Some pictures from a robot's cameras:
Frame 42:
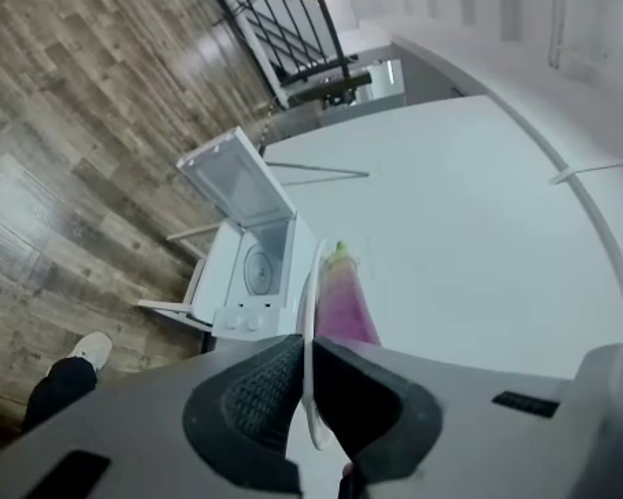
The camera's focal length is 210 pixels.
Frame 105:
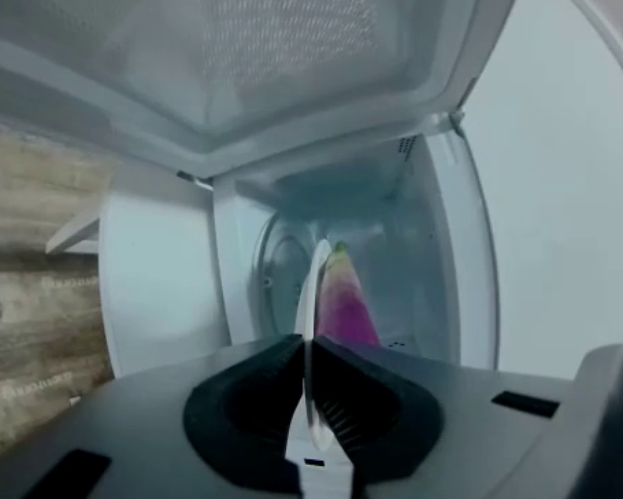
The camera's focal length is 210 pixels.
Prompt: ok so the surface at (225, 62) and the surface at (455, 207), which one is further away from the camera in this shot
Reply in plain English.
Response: It's the surface at (455, 207).

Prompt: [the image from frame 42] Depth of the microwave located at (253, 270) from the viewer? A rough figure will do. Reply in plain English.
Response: About 3 feet from the camera.

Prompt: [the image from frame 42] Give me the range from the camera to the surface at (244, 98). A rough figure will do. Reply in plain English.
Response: It's 6 feet away.

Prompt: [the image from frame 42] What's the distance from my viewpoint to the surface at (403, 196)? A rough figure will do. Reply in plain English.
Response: Somewhere near 4 feet.

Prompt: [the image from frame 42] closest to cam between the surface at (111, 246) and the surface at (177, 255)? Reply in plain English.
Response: The surface at (111, 246).

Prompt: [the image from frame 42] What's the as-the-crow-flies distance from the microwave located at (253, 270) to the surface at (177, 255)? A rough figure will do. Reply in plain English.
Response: Around 2 feet, point to point.

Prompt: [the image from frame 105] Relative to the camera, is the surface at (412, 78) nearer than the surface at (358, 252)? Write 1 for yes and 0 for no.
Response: 1

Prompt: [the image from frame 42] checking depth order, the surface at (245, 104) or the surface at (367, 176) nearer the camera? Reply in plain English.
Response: the surface at (367, 176)

